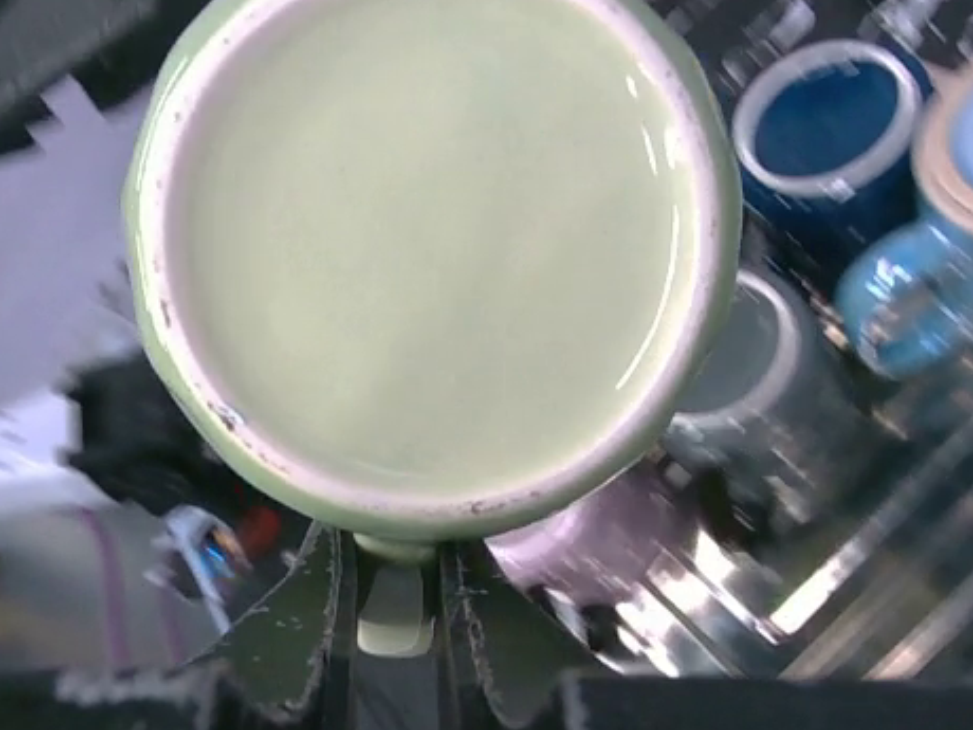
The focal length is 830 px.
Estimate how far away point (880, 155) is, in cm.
32.7
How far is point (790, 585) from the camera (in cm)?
38.0
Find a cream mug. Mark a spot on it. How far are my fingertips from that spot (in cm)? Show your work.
Where the fingertips would meet: pixel (402, 525), depth ≈ 14.9 cm
Cream mug: pixel (434, 206), depth ≈ 10.1 cm
Forward = object depth − fingertip depth = 10.1 − 14.9 = -4.8 cm
Right of the fingertips ≈ 0.4 cm
Down from the fingertips ≈ -4.5 cm
Straight-line distance = √(forward² + right² + down²) = √((-4.8)² + 0.4² + (-4.5)²) = 6.6 cm
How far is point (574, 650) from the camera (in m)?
0.084
